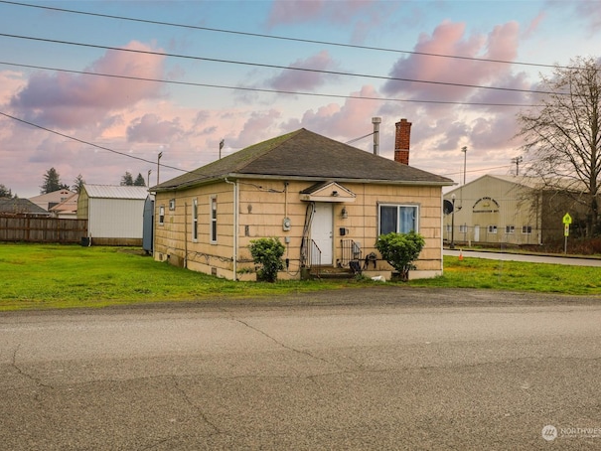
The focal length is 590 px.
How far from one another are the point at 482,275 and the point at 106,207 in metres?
30.0

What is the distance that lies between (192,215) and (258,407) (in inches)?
708

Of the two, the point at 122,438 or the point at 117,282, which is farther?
the point at 117,282

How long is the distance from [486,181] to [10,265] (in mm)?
43369

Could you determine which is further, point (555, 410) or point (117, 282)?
point (117, 282)

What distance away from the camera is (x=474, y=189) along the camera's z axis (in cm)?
5676

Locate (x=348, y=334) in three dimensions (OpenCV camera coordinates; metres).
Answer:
(0.75, 1.71, 9.26)

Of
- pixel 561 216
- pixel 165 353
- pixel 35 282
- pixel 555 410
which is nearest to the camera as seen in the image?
pixel 555 410

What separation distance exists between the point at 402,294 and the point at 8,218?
35.6m

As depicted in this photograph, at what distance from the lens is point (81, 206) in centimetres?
4745

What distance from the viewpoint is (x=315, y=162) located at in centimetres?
1994

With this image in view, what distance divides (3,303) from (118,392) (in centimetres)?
830

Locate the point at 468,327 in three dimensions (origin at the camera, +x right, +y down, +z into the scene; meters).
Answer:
(2.90, 1.76, 10.16)

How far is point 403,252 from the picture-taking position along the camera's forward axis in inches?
751

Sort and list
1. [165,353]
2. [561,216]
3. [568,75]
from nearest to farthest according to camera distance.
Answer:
[165,353] → [568,75] → [561,216]

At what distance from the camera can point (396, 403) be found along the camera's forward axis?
5763 mm

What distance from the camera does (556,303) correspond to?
46.0ft

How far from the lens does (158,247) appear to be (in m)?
28.8

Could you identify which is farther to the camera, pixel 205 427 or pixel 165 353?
pixel 165 353

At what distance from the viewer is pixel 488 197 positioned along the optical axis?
5501 centimetres

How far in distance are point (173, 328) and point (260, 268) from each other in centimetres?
873

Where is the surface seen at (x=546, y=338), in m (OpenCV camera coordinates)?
(3.85, 1.76, 9.18)

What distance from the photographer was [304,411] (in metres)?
5.48
